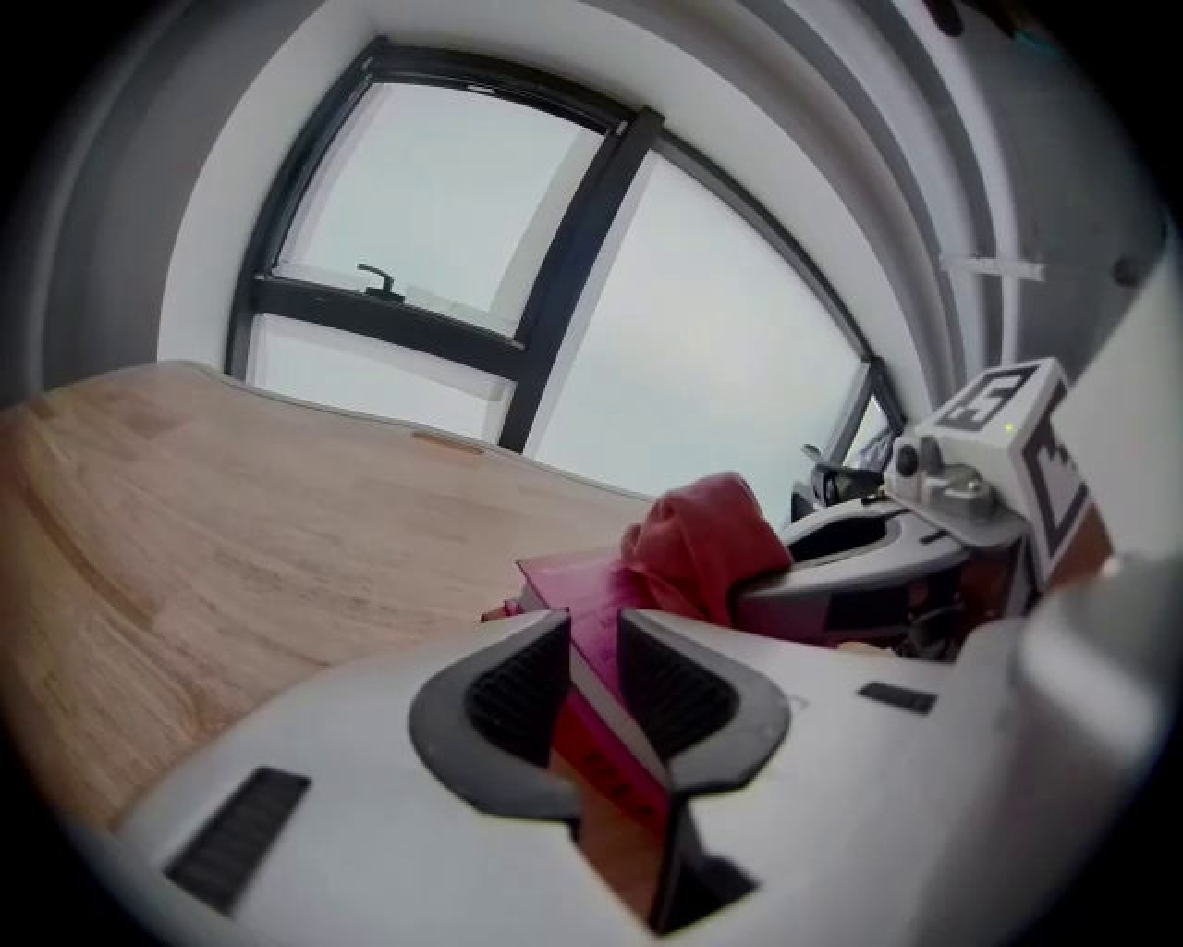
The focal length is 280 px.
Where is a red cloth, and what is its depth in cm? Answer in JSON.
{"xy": [705, 537], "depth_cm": 11.4}
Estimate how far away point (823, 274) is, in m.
0.845
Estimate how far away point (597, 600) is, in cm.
13.2
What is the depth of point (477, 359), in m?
0.691
